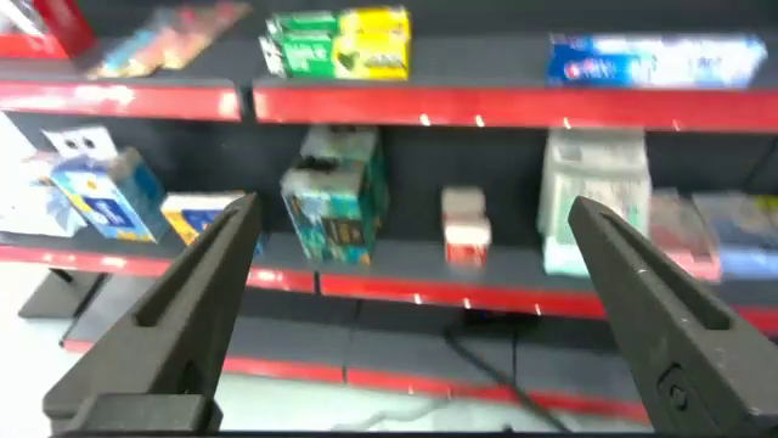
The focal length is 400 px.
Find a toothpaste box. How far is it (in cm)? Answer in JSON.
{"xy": [671, 61], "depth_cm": 40.3}
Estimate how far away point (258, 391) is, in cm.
118.5
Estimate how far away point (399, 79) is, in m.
0.472
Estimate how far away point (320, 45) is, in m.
0.480
